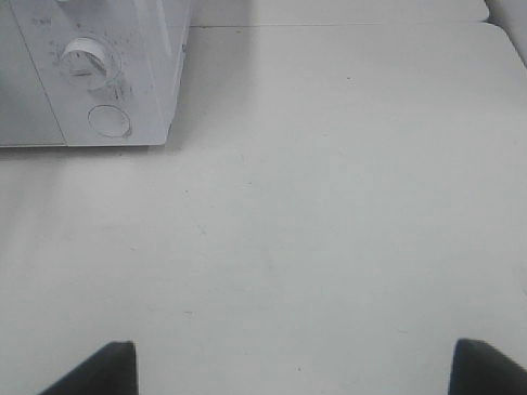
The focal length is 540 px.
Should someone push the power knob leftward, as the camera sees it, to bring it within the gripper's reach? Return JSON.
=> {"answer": "no"}
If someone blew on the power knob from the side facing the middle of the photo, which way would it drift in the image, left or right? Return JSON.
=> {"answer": "left"}
